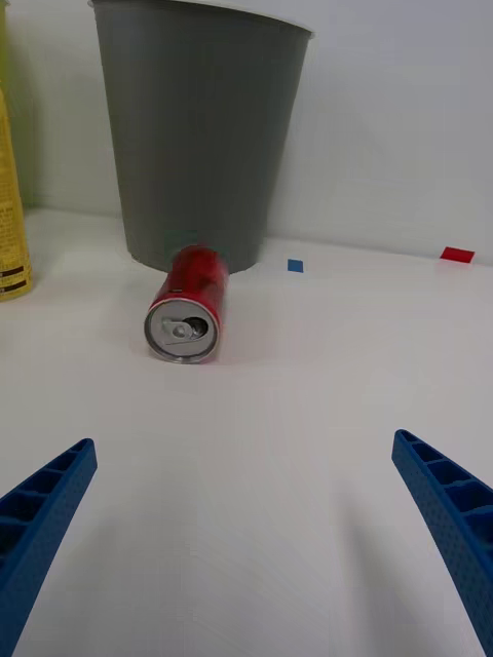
Operator: In the real world, how wide is the red can?
Robot: Approximately 0.049 meters.
Operator: I'd like to know the distance between the red can at (187, 302) and the gray bin at (200, 133).
Robot: I'd say 0.173 meters.
Operator: Estimate the distance between the camera and the gray bin.
Robot: It's 0.351 meters away.
